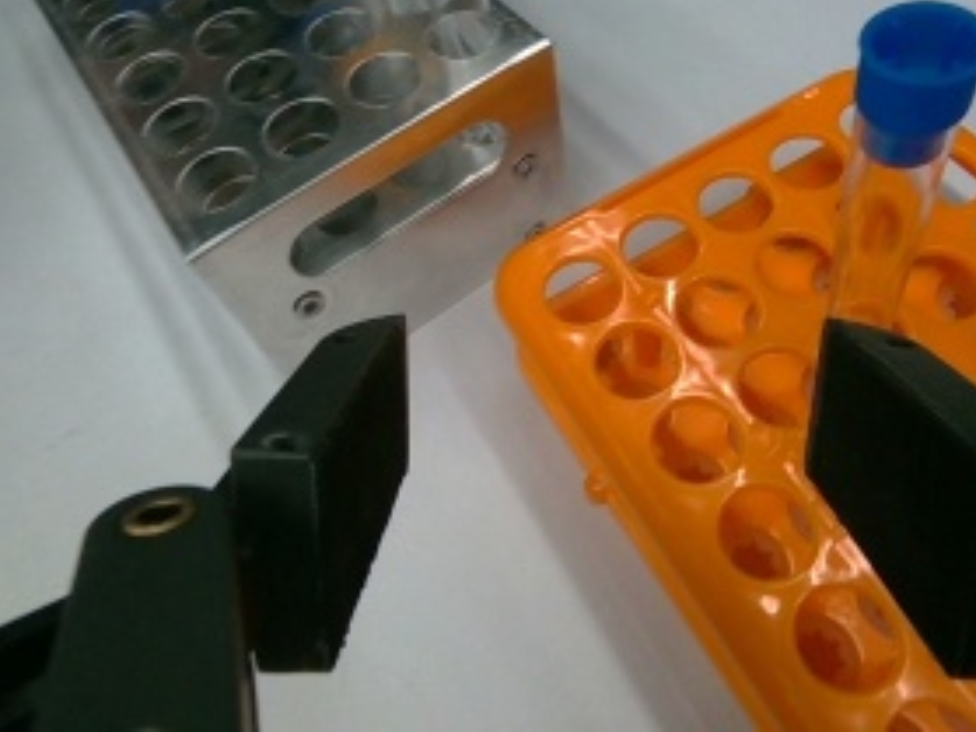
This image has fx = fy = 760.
(1) Sharing only one half of the picture, left or right, which half would mostly show the orange rack at (x=662, y=295)?
Solution: Right.
(2) Which half of the picture would contain the blue cap at (x=925, y=40), right or left, after a flip that keeps the left and right edges where they are?
Solution: Right.
